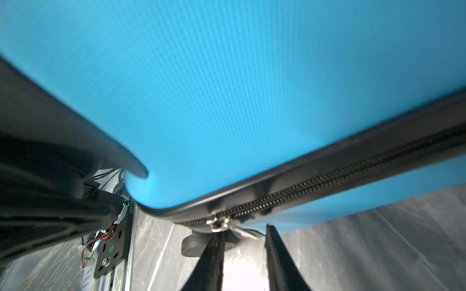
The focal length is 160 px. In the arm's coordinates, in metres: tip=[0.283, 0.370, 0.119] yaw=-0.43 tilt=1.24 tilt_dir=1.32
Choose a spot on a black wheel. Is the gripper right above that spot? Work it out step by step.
Black wheel: at (192, 248)
Where the gripper would land: (241, 233)
Error right in the image: about -0.094 m
Error up in the image: about 0.011 m, after correcting for the viewing angle (in raw pixels, the point is below the landing spot)
Image right, in the arm's axes = (cos(yaw), sin(yaw)) = (cos(-0.43), sin(-0.43)) = (0.909, -0.417)
Image up, in the arm's axes = (-sin(yaw), cos(yaw)) = (0.417, 0.909)
Move = error right * image right + error up * image up = -0.094 * (0.909, -0.417) + 0.011 * (0.417, 0.909) = (-0.081, 0.049) m
Goal = tip + move = (0.283, 0.370) + (-0.081, 0.049) = (0.202, 0.419) m
Distance to move = sqrt((-0.081)^2 + 0.049^2) = 0.095 m
Lined up (within 0.02 m)? 0.095 >= 0.02, so no
